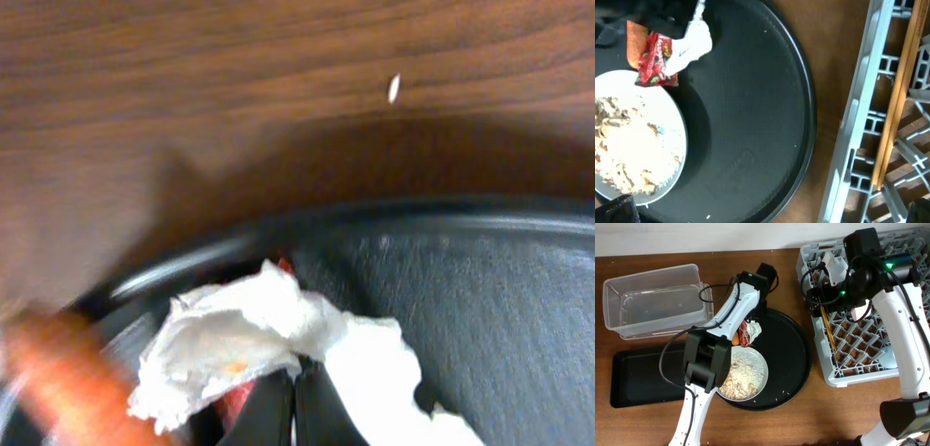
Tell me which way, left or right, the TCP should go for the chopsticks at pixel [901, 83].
Right.
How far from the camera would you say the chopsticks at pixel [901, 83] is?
29.5 cm.
